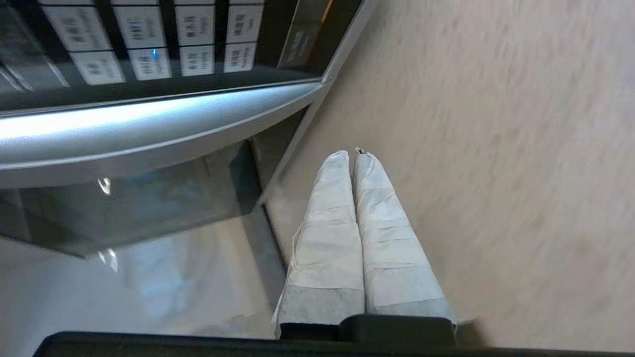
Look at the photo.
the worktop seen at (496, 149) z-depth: 0.157 m.
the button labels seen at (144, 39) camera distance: 0.136 m.
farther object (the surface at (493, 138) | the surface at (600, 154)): The surface at (493, 138).
